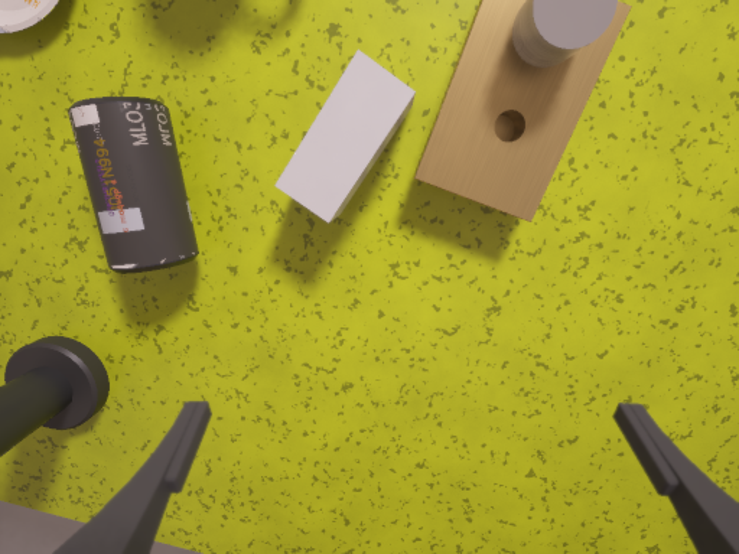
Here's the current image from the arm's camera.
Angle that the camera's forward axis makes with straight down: 14°
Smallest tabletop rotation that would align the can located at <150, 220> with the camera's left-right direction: 84°
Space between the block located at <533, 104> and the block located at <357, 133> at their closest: 20 millimetres
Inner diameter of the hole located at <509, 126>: 22 millimetres
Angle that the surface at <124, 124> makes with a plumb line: 57°
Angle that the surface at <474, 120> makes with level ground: 0°
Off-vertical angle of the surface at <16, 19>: 53°
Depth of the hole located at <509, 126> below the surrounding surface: 28 millimetres
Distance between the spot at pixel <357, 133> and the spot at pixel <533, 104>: 124 millimetres
